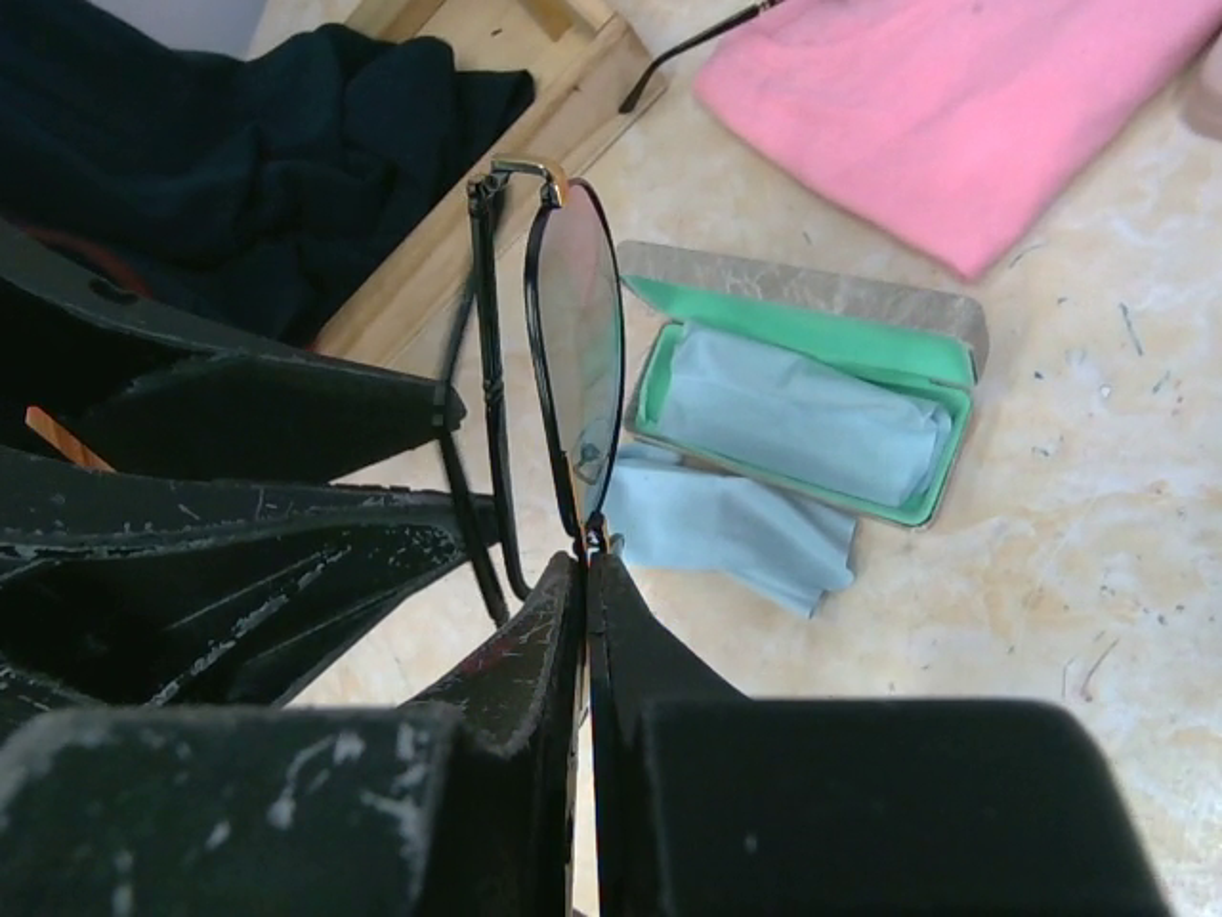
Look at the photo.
farther object (the light-blue cloth seen at 680,516 | the green-lined case seen at 905,339):
light-blue cloth
the green-lined case seen at 905,339 length estimate (millimeters):
160
